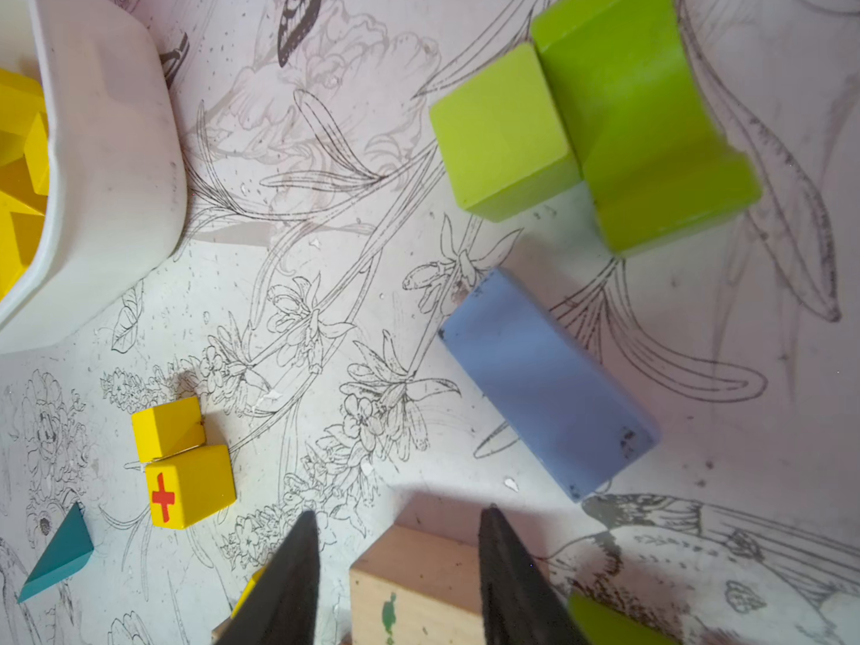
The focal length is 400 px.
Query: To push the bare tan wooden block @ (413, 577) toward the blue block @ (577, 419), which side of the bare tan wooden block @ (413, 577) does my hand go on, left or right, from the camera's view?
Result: left
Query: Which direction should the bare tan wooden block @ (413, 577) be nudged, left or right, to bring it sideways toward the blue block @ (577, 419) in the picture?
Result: right
